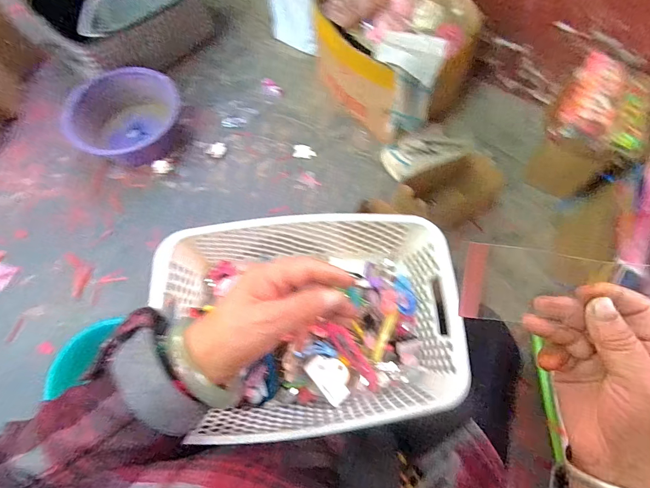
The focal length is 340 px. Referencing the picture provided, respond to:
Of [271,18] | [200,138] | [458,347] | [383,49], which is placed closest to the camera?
[458,347]

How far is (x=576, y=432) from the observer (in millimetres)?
226

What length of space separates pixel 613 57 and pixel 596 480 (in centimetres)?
97.9

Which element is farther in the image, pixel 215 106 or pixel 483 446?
pixel 215 106

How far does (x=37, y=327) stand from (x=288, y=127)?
840mm

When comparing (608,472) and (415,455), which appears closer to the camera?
(608,472)

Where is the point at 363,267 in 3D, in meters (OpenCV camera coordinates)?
(0.049, 0.030, 0.433)

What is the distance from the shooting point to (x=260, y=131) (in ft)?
3.420

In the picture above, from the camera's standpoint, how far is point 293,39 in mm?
1119

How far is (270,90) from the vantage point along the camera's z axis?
1085 mm

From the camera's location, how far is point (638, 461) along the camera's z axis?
19.3 cm

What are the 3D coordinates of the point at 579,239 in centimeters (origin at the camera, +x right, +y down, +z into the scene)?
(58.9, -1.0, 77.6)

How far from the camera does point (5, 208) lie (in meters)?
0.945

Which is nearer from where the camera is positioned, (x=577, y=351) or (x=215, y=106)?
(x=577, y=351)

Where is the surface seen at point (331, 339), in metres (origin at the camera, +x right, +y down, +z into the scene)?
(0.008, 0.109, 0.396)

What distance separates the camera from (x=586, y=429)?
0.727 ft

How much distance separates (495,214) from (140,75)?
3.477ft

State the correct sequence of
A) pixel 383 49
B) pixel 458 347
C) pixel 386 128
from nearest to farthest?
pixel 458 347 → pixel 383 49 → pixel 386 128

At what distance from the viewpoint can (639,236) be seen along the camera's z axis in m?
0.562

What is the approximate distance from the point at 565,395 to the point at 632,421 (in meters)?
0.047

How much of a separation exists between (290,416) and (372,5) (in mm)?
953

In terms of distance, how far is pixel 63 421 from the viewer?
0.799 ft

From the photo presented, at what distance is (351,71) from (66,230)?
85.5 cm
